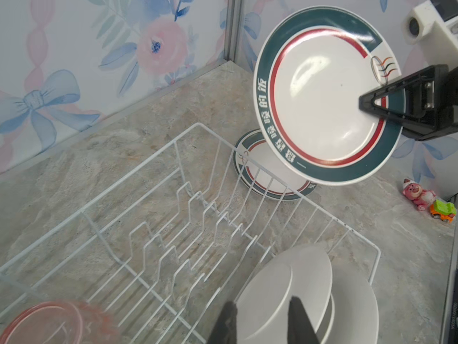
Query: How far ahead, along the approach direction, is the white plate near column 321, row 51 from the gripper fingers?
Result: The white plate near column 321, row 51 is 23.7 centimetres ahead.
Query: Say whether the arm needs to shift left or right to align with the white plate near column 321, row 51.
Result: Looks like right.
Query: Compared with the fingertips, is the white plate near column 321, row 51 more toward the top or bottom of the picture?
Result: The white plate near column 321, row 51 is closer to the top edge than the fingertips.
